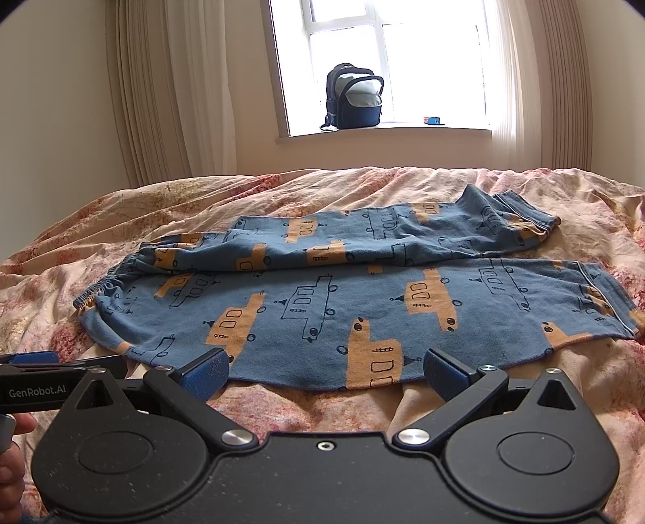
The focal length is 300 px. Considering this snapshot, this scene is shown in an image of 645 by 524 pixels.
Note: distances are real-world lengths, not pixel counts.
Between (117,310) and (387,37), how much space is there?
249.0 cm

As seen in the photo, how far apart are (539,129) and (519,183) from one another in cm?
118.9

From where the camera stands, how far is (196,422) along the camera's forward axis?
0.194ft

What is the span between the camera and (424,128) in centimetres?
147.0

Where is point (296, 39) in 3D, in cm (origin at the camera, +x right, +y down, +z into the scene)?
(-21.1, -167.1, 164.1)

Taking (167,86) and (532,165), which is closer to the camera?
(532,165)

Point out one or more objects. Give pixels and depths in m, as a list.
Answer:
- unzipped backpack [355,97]: 1.556 m
- blue pants [323,298]: 0.285 m

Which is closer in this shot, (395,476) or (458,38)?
(395,476)

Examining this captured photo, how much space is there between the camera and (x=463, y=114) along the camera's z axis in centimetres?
187.4

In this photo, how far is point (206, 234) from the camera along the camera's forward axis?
467mm

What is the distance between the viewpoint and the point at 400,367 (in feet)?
0.679

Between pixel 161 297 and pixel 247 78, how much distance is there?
1782 millimetres

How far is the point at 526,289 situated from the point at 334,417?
0.712 ft

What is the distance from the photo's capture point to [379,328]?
9.63 inches

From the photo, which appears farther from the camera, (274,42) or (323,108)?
(323,108)

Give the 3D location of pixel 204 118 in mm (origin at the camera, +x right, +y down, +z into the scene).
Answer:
(-781, -1011, 1631)

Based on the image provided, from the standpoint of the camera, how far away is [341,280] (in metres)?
0.308

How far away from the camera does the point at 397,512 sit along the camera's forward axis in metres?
0.037
